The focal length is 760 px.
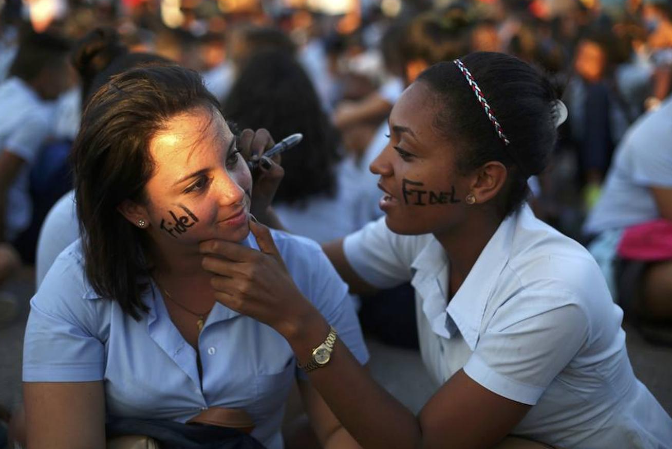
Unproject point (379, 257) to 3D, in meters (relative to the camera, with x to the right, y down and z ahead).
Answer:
(0.15, 0.11, 2.56)

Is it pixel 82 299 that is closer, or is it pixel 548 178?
pixel 82 299

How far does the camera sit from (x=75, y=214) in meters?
2.17

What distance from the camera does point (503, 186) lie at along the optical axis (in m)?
2.11

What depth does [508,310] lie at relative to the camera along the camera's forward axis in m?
1.93

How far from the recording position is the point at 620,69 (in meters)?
6.80

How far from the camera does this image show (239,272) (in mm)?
1798

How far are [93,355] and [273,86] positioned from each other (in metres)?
1.89

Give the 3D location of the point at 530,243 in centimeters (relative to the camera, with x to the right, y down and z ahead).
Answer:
(52, 5, 204)

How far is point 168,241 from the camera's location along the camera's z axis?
1995mm

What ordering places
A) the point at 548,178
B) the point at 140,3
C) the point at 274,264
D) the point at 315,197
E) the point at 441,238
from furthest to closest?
the point at 140,3
the point at 548,178
the point at 315,197
the point at 441,238
the point at 274,264

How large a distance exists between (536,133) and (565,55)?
6157mm

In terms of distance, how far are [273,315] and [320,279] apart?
347mm

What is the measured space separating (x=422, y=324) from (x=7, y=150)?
3.17m

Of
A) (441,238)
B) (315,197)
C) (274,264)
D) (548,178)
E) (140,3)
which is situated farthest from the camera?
(140,3)

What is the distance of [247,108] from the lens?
348 cm

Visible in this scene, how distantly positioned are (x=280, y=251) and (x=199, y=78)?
52 centimetres

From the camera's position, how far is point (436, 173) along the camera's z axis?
207cm

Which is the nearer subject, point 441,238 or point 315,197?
point 441,238

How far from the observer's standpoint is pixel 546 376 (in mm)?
1887

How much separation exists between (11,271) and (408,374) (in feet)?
7.47

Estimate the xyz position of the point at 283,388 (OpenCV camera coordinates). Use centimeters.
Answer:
(-14, 46, 211)

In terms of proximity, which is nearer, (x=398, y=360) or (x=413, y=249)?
(x=413, y=249)
